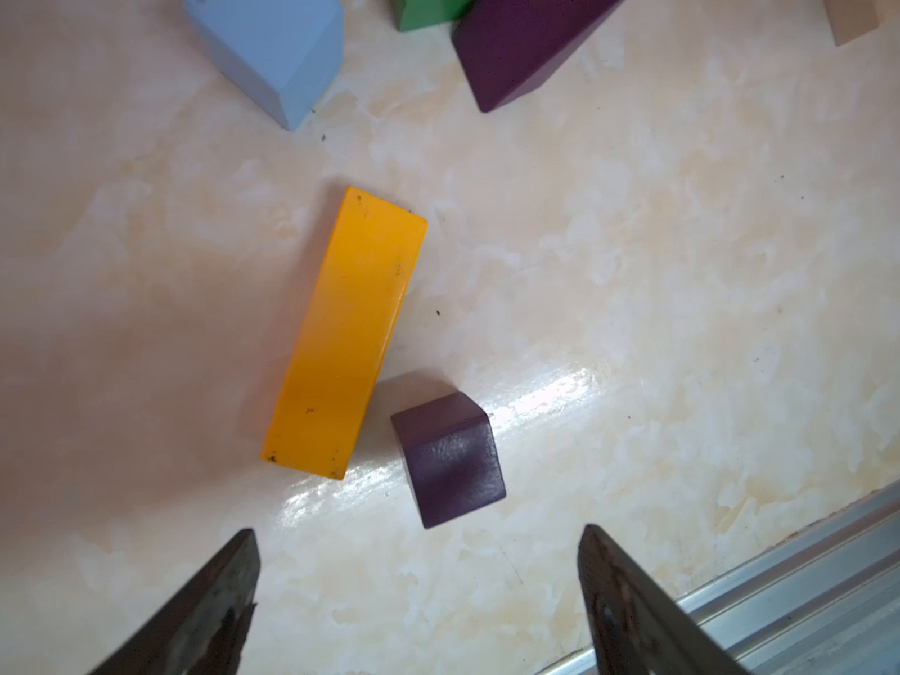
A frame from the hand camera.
Tap the long yellow block at pixel (345,333) on its right side, camera view. Does the long yellow block at pixel (345,333) end up farther or closer, relative to the metal rail at pixel (815,556)?
Farther.

Moving leftward in the image from the metal rail at pixel (815,556), is the gripper heading toward or away from the long yellow block at pixel (345,333)?
Toward.

Suppose the long yellow block at pixel (345,333) were placed in the metal rail at pixel (815,556)'s spot. Would it appear larger in the camera image than it does now?
No.

